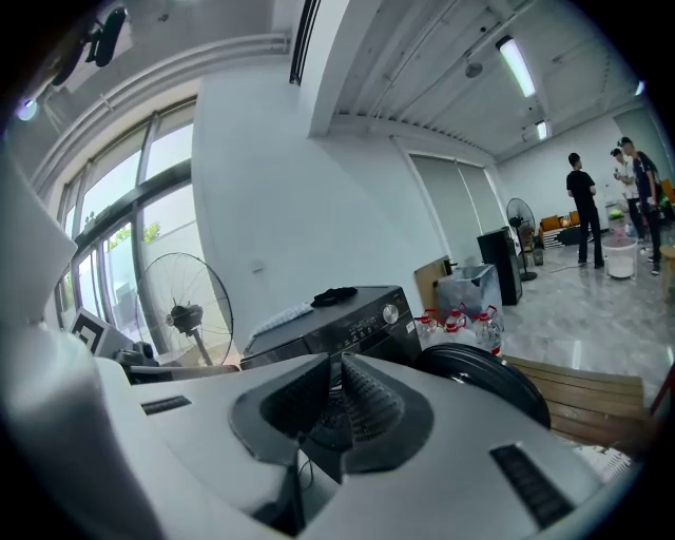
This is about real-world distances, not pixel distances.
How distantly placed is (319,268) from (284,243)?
336mm

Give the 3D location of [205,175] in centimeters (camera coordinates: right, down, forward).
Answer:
(-113.4, -84.2, 98.8)

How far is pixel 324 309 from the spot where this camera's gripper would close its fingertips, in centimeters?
57.9

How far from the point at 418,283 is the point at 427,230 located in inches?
25.49

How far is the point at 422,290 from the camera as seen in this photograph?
1547mm

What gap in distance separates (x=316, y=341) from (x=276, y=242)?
0.94m

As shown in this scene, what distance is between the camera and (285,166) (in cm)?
120.9

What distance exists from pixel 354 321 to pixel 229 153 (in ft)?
5.58

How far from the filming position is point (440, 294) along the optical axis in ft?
5.00

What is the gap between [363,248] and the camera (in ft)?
4.54

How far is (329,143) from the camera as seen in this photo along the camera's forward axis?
1358mm

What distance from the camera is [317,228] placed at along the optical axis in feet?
4.16

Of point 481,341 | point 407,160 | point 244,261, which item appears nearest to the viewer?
point 481,341

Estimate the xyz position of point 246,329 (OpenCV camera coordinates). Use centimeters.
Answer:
(-68.2, 40.8, 105.0)

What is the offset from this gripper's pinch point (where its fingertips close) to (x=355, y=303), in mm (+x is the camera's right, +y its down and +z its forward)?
(71, 53, 471)

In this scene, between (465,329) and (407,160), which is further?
(407,160)

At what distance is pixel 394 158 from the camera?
161.4cm

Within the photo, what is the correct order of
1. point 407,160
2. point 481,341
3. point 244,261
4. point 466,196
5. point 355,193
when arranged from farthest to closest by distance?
point 466,196 > point 407,160 > point 355,193 > point 244,261 > point 481,341

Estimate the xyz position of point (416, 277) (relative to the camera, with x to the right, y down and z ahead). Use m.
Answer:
(0.795, 0.036, 1.537)

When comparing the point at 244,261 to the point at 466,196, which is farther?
the point at 466,196

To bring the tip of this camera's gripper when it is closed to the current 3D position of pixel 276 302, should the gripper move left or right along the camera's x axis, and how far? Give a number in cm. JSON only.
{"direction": "left", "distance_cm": 45.3}

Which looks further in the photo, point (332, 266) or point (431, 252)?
point (431, 252)

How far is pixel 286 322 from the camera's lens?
67.9 cm

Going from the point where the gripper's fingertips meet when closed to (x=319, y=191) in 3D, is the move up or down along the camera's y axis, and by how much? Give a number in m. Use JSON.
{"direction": "up", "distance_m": 0.778}

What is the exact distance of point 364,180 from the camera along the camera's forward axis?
1.45 m

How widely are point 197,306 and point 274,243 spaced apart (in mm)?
698

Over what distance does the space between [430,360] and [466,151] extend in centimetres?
411.4
